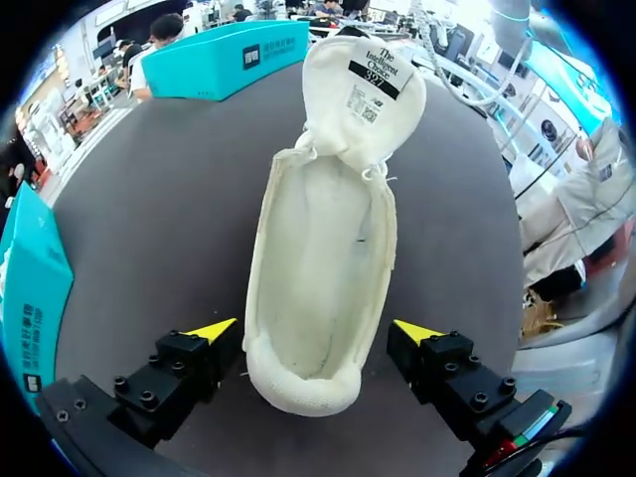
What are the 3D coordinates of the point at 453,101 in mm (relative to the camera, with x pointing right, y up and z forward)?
(471, 484, 481)

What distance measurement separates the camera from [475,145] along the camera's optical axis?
0.362m

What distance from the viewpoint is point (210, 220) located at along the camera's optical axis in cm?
21.0

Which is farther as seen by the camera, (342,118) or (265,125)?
(265,125)

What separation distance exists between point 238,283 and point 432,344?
16.9 centimetres

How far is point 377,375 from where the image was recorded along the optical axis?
164 mm

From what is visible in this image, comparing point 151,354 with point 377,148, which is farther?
point 151,354

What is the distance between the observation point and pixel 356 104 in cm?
11.0

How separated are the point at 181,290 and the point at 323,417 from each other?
18.3cm

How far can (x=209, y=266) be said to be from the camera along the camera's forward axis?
189 mm

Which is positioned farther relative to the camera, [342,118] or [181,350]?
[342,118]

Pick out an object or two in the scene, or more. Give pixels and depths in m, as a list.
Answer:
- tongue (363, 89): 0.100 m

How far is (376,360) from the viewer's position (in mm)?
170

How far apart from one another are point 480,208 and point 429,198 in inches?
4.61

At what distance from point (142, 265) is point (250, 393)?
179mm

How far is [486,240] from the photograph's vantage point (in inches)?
9.59

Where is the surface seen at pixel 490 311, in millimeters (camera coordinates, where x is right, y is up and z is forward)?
(234, -92, 199)

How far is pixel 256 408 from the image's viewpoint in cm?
14.0
